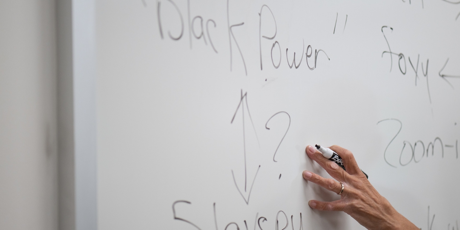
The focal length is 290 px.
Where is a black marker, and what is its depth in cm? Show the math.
Location: (333, 157)
Edges: (315, 144), (368, 178)
Size in the image = √((368 - 315)² + (178 - 144)²) = 63 px
Physical size ≈ 10.5 cm
Distance from the camera = focal length · physical size / size in the image = 290 · 10.5 / 63 = 48.3 cm
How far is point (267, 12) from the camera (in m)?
0.455
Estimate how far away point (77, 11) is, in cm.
32.2
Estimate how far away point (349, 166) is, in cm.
50.9
